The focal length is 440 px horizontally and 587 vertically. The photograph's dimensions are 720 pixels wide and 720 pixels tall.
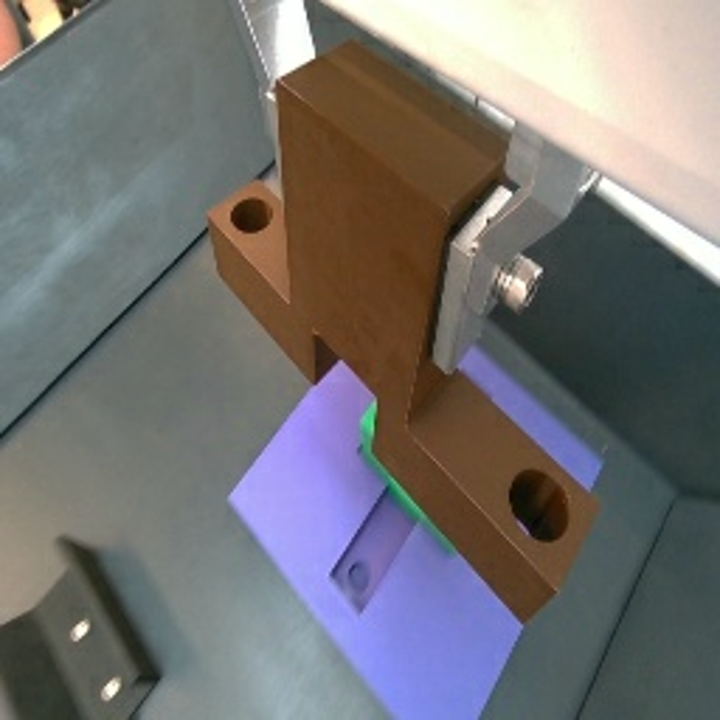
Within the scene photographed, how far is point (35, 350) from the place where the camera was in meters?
0.47

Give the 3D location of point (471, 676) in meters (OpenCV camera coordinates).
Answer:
(0.089, 0.177, 0.324)

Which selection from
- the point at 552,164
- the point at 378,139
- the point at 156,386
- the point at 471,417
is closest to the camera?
the point at 552,164

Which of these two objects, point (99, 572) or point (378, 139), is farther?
point (99, 572)

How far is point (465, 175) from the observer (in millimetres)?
105

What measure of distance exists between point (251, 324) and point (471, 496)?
0.39 meters

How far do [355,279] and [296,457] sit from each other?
27.0 centimetres

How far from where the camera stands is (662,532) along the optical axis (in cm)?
40.0

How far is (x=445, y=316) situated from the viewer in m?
0.12

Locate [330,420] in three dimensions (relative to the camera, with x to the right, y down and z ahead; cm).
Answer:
(-1.9, 4.1, 39.8)

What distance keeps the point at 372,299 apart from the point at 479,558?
80 mm

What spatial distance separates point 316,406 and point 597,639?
290 mm

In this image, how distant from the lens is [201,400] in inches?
18.42

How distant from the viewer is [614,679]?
0.35 metres

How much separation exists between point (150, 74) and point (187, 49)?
50 mm

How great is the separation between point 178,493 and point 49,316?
208 mm

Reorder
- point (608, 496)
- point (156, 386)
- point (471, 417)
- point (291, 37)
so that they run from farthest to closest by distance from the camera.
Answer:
point (156, 386) → point (608, 496) → point (471, 417) → point (291, 37)

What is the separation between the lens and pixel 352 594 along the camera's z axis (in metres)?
0.36

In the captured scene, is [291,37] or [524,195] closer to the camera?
[524,195]

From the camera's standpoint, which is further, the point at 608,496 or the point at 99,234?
the point at 99,234

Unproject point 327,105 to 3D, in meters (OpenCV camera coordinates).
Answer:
(-0.006, -0.051, 0.116)

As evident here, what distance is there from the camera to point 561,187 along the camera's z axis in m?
0.09

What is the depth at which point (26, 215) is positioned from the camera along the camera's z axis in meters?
0.46
